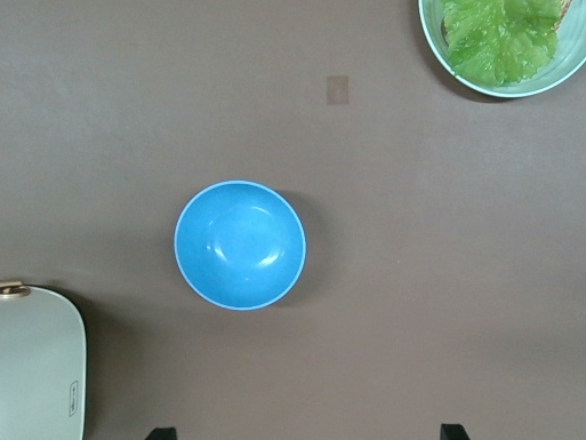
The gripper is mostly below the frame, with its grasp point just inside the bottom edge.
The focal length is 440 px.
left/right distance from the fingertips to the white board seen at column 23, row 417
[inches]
11.5 inches to the left, more or less.
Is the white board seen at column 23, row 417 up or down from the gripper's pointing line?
You'd move down.
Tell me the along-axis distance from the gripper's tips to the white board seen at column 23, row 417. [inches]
Estimated 9.7 inches.
